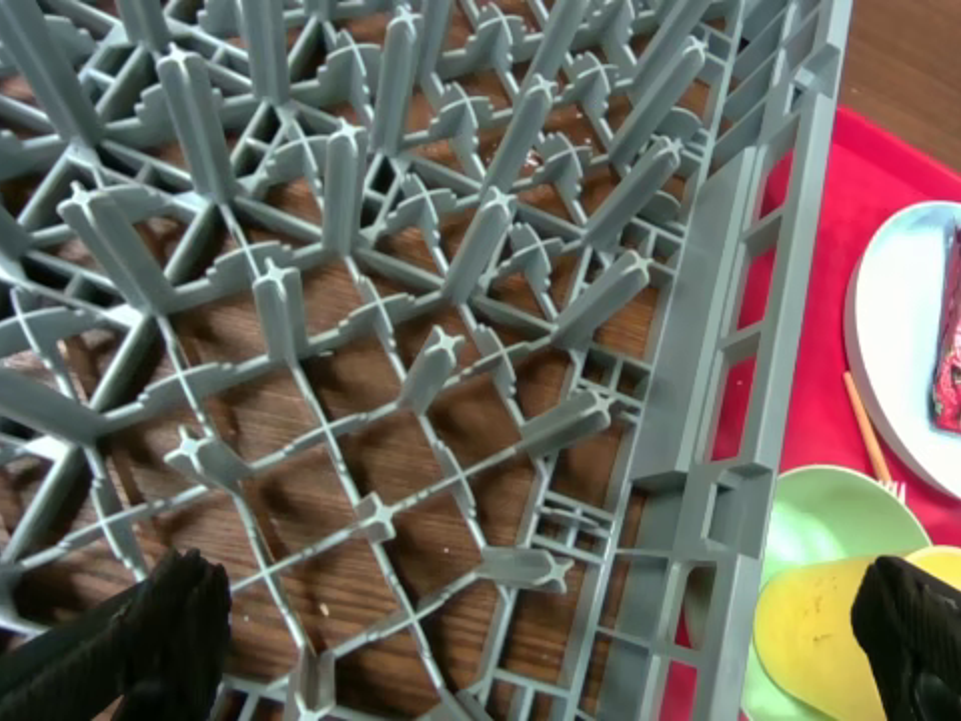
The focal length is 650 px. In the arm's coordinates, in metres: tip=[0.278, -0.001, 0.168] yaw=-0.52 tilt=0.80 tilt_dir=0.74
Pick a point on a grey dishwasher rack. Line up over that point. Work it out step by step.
Grey dishwasher rack: at (407, 301)
Spot straight below the gripper: (405, 569)
Gap right in the image ≈ -0.010 m
Gap up in the image ≈ 0.105 m
Image right, in the arm's axes = (cos(yaw), sin(yaw)) = (cos(-0.52), sin(-0.52)) = (0.868, -0.497)
Image up, in the arm's axes = (-sin(yaw), cos(yaw)) = (0.497, 0.868)
Move = gap right × image right + gap up × image up = -0.010 × (0.868, -0.497) + 0.105 × (0.497, 0.868) = (0.044, 0.096) m
New position = tip + move = (0.278, -0.001) + (0.044, 0.096) = (0.322, 0.095) m
Length of the move = √(0.044² + 0.096²) = 0.106 m
Lined up before the move (within 0.02 m)? 0.106 ≥ 0.02, so no
